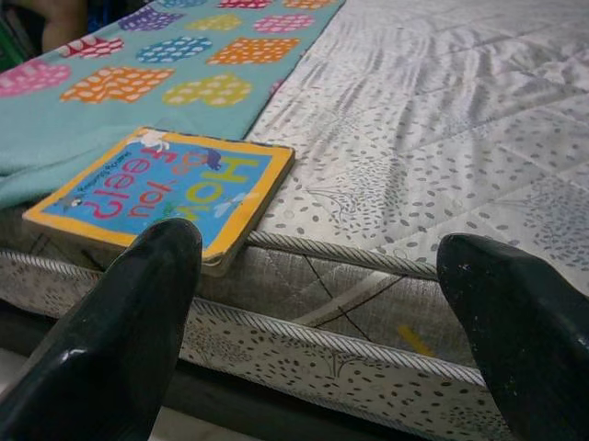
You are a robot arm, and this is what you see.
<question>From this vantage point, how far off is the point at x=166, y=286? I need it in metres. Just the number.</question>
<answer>0.07</answer>
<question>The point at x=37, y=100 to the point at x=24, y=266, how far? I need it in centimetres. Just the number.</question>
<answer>29</answer>
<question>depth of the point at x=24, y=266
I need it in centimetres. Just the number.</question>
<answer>41</answer>
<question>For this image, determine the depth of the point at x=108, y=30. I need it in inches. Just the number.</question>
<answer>32</answer>
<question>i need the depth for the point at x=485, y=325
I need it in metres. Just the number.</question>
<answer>0.08</answer>
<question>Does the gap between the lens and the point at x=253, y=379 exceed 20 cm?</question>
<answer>yep</answer>
